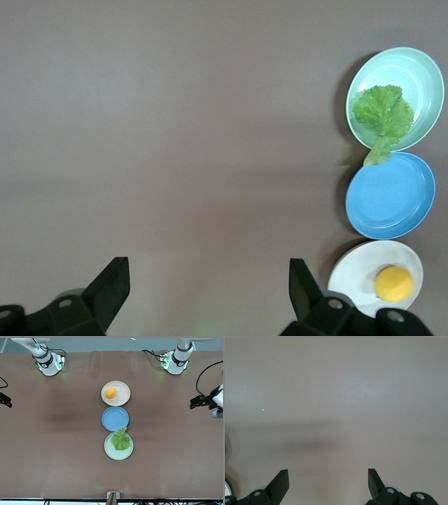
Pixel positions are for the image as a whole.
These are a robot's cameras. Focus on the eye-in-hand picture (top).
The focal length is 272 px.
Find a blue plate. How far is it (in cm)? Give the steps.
Position in the image: (390, 196)
Edge pixels: (348, 216), (434, 178)
Apparent span = sqrt((434 - 348)**2 + (216 - 178)**2) = 94 px
Actual span ~ 20.2 cm
Distance = focal length * actual span / apparent span = 272 * 20.2 / 94 = 58.5 cm
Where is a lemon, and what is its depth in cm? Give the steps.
Position in the image: (394, 283)
Edge pixels: (394, 266), (394, 302)
Apparent span = 302 - 266 = 36 px
Actual span ~ 7.6 cm
Distance = focal length * actual span / apparent span = 272 * 7.6 / 36 = 57.4 cm
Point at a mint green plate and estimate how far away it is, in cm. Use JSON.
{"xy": [422, 70], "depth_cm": 52.1}
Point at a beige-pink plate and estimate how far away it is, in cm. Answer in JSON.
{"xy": [354, 275], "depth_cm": 63.7}
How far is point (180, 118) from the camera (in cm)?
52.7
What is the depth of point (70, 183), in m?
0.544
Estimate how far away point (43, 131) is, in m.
0.516
